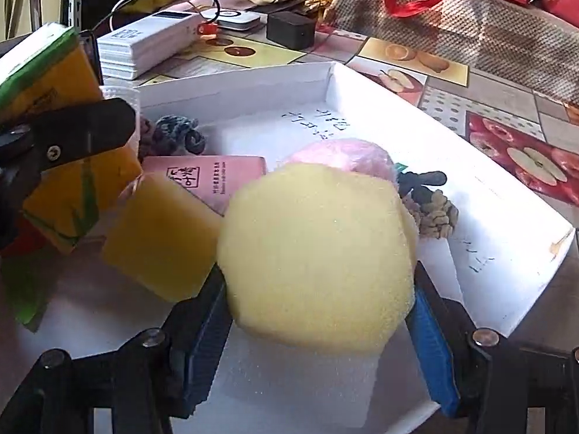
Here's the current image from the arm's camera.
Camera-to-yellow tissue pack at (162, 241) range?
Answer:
13.0 cm
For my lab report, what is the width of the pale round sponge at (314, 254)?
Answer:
6.2 cm
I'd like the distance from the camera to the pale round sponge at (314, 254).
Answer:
10.4 cm
